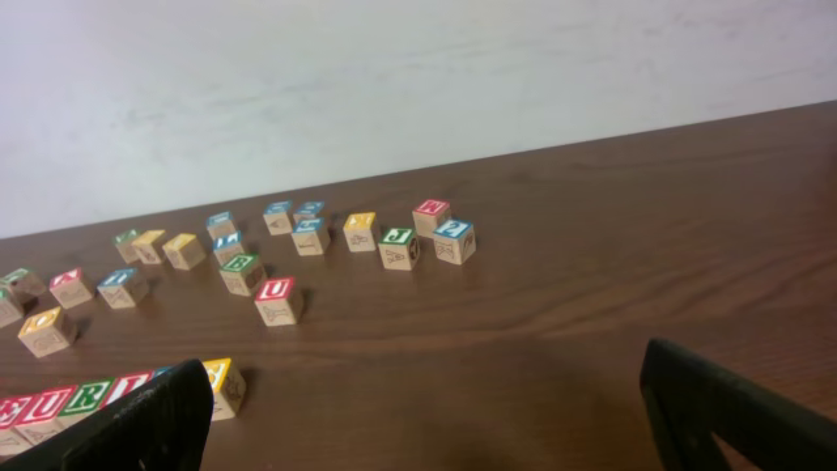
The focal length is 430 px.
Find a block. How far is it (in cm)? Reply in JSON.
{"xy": [228, 385], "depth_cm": 30.0}
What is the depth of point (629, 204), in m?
0.441
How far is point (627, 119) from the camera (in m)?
0.582
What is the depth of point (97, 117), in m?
0.588
